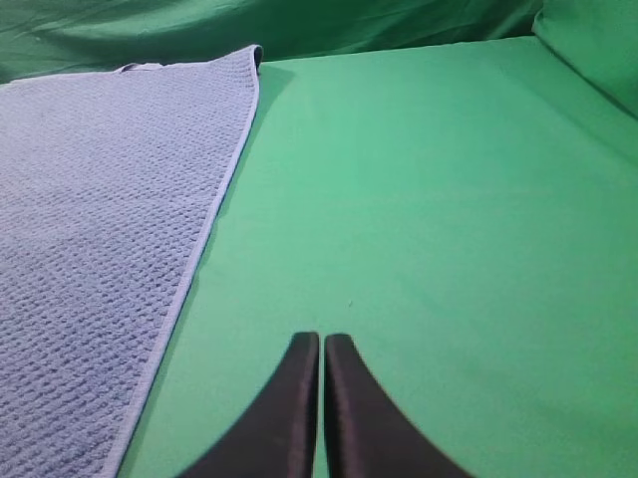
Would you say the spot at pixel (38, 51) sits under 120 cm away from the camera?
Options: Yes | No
Yes

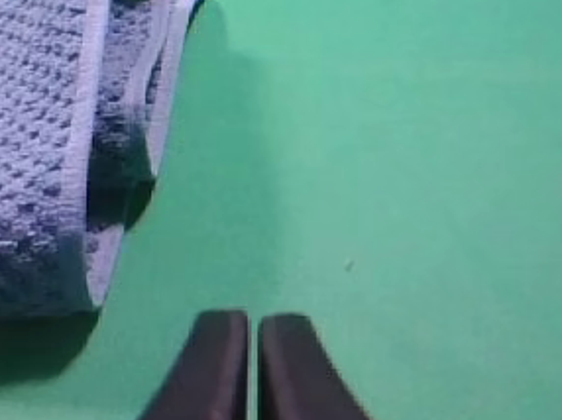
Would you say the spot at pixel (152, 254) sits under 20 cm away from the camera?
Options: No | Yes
No

